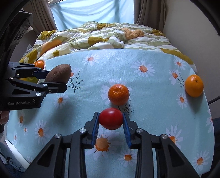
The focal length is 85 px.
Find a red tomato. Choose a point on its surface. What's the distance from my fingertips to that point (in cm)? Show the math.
Where the fingertips would meet: pixel (110, 116), depth ~ 12.9 cm
Red tomato: pixel (110, 118), depth ~ 10.2 cm
Ahead = object depth - fingertip depth = 10.2 - 12.9 = -2.7 cm
Right of the fingertips ~ 0.0 cm
Down from the fingertips ~ -0.5 cm
Straight-line distance = sqrt(ahead**2 + right**2 + down**2) = sqrt((-2.7)**2 + 0.0**2 + (-0.5)**2) = 2.7 cm
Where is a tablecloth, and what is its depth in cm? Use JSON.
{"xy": [151, 109], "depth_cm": 14.8}
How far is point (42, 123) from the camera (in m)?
0.147
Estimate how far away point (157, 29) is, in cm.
83.3
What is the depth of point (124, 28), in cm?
60.5
